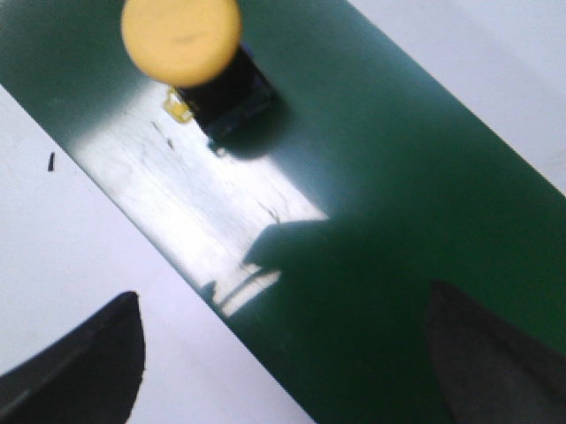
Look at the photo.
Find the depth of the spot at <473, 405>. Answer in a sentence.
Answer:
Measured from the camera, the spot at <473, 405> is 3.7 inches away.
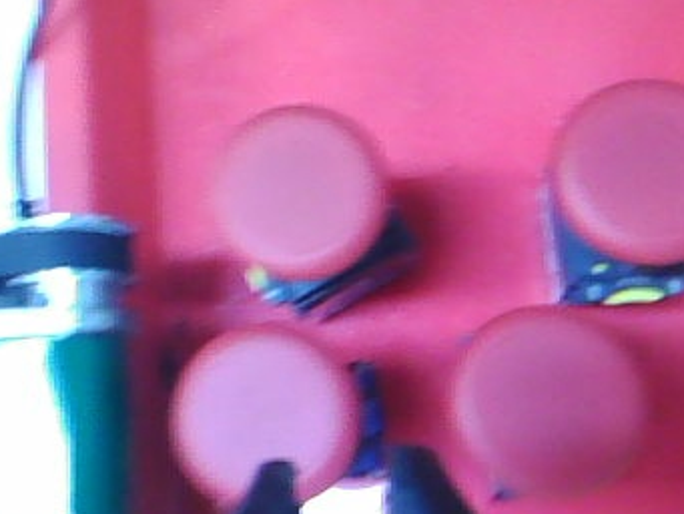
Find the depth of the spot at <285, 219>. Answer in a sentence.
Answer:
Measured from the camera, the spot at <285, 219> is 7.9 inches away.
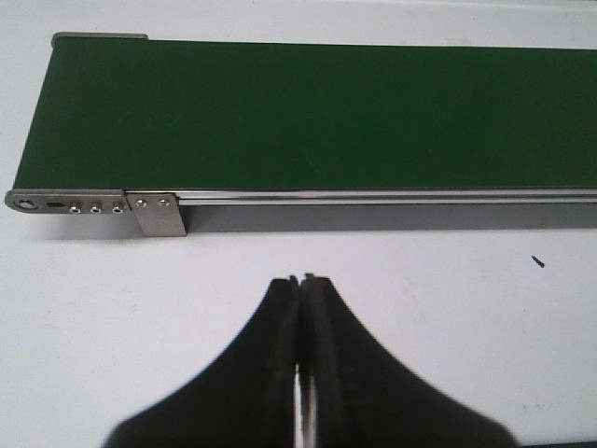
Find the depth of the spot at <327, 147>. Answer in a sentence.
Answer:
Measured from the camera, the spot at <327, 147> is 14.0 inches away.
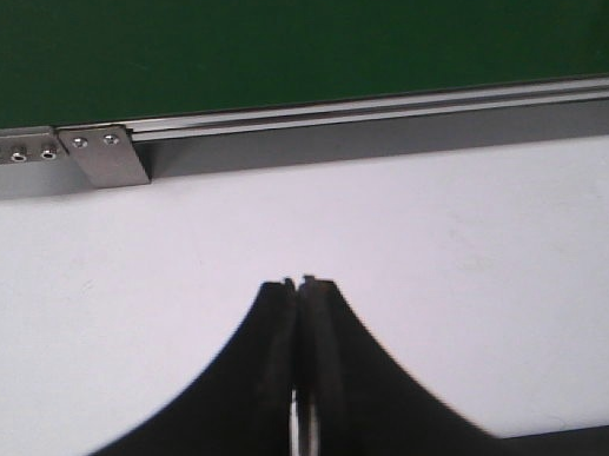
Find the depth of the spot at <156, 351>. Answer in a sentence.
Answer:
Measured from the camera, the spot at <156, 351> is 12.6 inches away.
